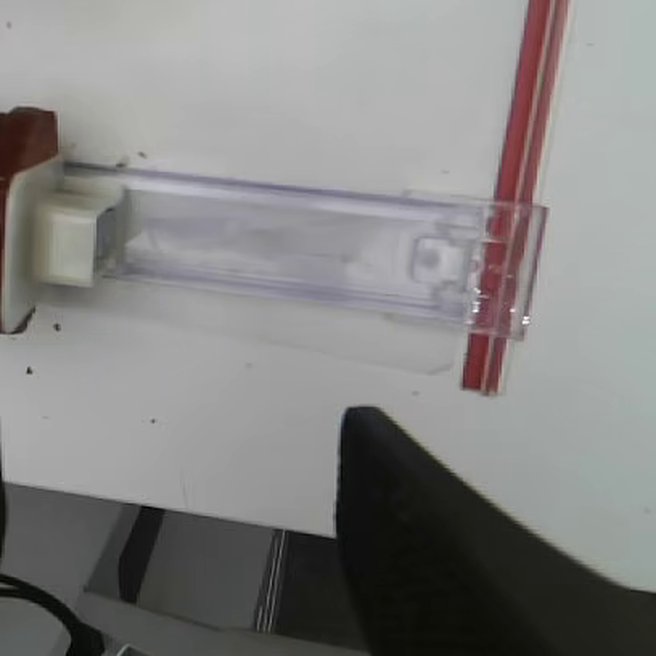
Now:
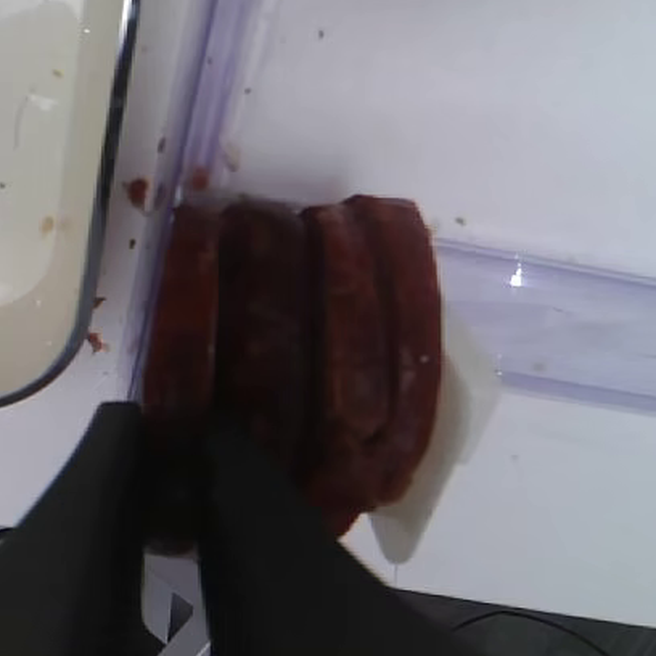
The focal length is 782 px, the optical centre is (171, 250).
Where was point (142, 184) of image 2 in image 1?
out of view
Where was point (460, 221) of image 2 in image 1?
[142, 154]
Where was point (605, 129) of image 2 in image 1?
[219, 70]
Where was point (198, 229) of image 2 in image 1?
out of view
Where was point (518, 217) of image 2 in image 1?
[180, 145]
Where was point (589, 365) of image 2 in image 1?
[274, 268]
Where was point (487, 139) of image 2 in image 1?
[140, 86]
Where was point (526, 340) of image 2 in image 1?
[218, 248]
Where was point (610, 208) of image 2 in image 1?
[243, 131]
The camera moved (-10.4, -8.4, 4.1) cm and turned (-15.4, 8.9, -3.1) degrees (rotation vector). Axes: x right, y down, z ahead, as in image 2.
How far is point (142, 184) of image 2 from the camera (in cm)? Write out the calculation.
Same point in image 1: out of view, so can't triangulate
Depth by eye ≈ 16.9 cm
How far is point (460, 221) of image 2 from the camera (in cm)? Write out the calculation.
Same point in image 1: (142, 154)
Lens distortion: small
Without the rotation = (142, 154) rotated by (15.4, -8.9, 3.1) degrees = (23, -82)
Disparity in x = 23 − 460 = -437 px
Pixels from centre = 23 − 171 = -148 px
Depth = (focal length × move right − pixels from centre × move ahead) ÷ disparity = (782 × (-10.4) − (-148) × 4.1) ÷ (-437) = (-8132.8 − (-606.8)) ÷ (-437) = -7526 ÷ (-437) = 17.2 cm
